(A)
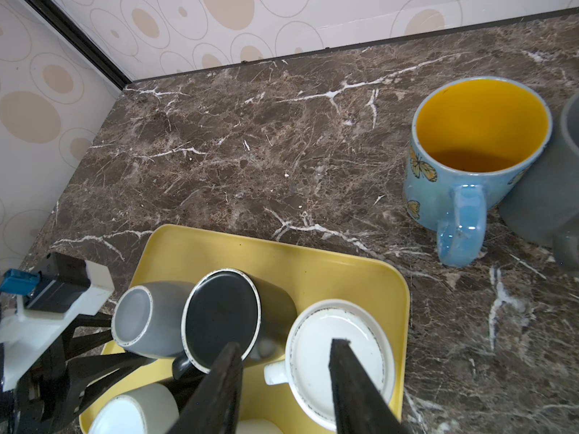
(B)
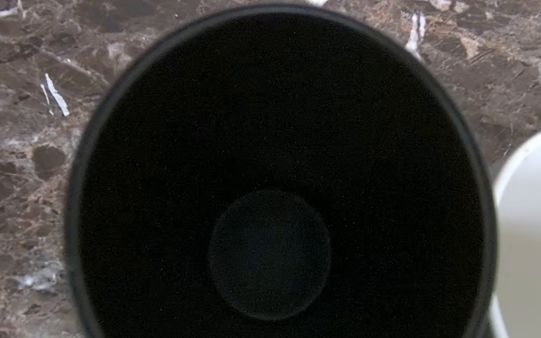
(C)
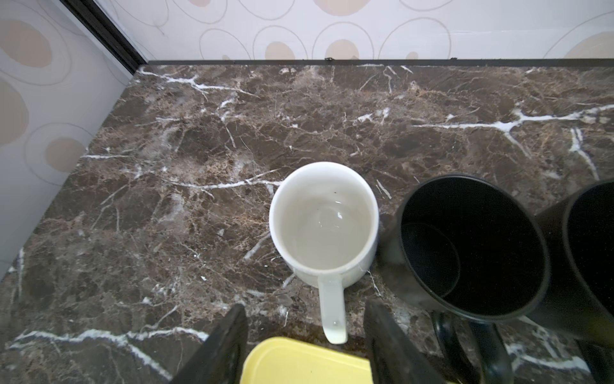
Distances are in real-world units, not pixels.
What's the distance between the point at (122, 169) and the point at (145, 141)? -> ~5.0 cm
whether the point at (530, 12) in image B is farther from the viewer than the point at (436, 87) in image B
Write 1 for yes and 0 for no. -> 1
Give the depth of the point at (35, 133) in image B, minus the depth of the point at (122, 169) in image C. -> -13.5 cm
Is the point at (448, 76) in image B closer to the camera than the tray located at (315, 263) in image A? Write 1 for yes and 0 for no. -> 1
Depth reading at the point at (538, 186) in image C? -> ~22.3 cm
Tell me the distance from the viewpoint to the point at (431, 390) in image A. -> ~22.1 cm
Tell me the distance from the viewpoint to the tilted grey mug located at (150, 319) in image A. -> ~22.4 cm
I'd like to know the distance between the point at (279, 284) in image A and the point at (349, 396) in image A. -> ~23.7 cm
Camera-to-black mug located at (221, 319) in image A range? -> ~20.9 cm
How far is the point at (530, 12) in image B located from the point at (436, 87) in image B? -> ~23.1 cm
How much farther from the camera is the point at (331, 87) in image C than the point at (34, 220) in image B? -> 14.6 cm
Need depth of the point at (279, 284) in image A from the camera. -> ~30.2 cm
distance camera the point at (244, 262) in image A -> ~33.0 cm
